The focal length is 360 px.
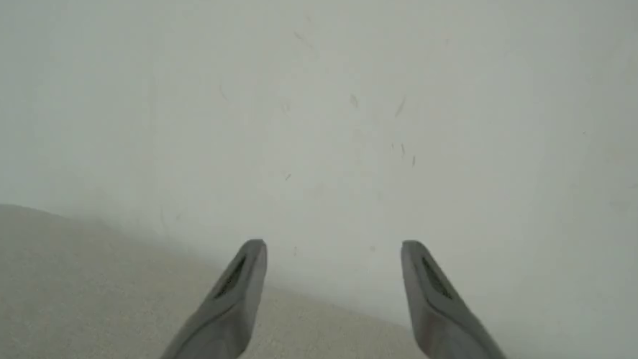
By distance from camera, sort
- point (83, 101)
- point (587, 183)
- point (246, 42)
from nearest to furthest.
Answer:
point (587, 183), point (246, 42), point (83, 101)

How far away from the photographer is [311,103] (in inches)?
19.28

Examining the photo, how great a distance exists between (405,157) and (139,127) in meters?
0.433

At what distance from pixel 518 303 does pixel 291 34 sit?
486 mm

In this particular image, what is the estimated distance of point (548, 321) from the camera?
0.474 metres

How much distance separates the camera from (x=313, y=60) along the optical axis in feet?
1.547

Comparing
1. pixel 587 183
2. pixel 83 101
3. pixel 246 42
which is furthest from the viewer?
pixel 83 101

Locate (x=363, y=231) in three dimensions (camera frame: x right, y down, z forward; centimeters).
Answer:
(6.7, 7.9, 52.8)

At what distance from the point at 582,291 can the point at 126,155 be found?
0.739m

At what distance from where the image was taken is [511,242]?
45.9 cm

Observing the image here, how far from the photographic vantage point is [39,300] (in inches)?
14.95

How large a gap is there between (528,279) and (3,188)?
1.046 m

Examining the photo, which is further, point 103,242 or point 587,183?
point 103,242

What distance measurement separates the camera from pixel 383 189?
1.625 ft

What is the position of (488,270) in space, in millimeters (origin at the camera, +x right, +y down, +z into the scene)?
(240, 129, 481)

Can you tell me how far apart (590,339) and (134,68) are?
2.566 ft

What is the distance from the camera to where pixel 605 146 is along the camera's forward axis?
398mm

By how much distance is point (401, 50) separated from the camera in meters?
0.437

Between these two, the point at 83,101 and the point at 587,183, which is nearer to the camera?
the point at 587,183

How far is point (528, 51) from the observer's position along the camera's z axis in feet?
1.304

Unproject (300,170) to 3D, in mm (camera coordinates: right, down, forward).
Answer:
(-27, -12, 528)

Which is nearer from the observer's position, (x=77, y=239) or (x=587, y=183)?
(x=587, y=183)

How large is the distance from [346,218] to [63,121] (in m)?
0.540
